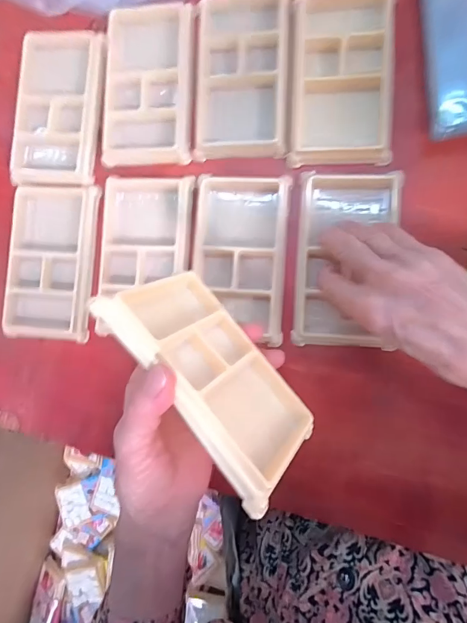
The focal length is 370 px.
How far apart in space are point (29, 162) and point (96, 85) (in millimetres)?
96

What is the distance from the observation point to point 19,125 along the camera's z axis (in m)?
0.348

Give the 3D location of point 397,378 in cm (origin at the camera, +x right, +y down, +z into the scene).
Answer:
(12.8, 5.2, 27.7)

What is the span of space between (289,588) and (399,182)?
0.343m

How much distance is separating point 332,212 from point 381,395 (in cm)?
15.1

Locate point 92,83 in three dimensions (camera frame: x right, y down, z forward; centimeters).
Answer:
(-12.4, -20.3, 33.4)

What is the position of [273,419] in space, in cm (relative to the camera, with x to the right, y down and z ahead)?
(2.5, 6.6, 22.4)

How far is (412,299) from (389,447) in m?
0.136

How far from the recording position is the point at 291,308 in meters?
0.296

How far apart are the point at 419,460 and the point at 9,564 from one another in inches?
27.96

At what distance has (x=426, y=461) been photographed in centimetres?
26.8

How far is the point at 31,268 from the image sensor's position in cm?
35.8

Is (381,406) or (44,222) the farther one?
(44,222)

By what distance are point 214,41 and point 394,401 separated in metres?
0.332

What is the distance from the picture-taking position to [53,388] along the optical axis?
0.344m

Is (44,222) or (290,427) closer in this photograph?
(290,427)

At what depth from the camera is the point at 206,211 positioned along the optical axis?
12.31 inches

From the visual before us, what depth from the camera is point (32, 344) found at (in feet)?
1.143

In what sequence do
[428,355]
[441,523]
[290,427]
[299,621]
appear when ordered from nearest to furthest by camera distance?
[428,355] → [290,427] → [441,523] → [299,621]

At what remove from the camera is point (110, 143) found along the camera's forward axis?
0.331m

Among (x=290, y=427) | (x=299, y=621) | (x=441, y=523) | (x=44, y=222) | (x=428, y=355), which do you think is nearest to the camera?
(x=428, y=355)

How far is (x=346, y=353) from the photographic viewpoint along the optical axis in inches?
11.34
